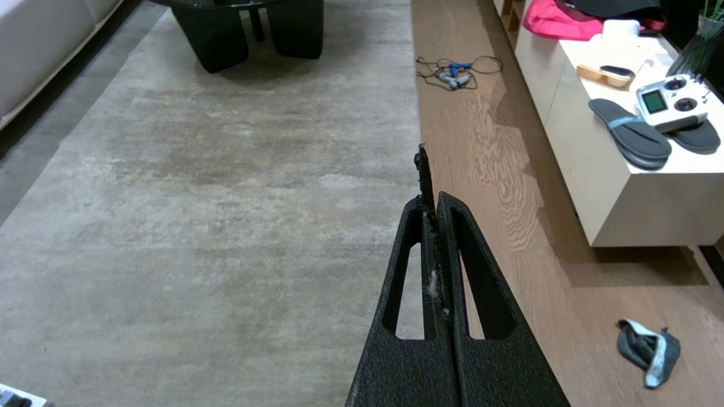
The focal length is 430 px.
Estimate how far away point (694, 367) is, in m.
1.139
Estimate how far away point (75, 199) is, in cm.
149.0
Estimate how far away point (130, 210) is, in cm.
146.3
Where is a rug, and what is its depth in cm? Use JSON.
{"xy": [206, 204], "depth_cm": 148.6}
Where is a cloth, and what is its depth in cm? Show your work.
Position in the image: (648, 351)
Endpoints: (630, 361), (668, 331)
Span in the image = √((668 - 630)² + (361 - 331)²) = 48 px
Physical span ≈ 12.7 cm
Distance from the camera = focal length × physical span / span in the image = 430 × 12.7 / 48 = 113.8 cm
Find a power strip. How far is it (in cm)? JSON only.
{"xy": [6, 399], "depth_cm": 103.4}
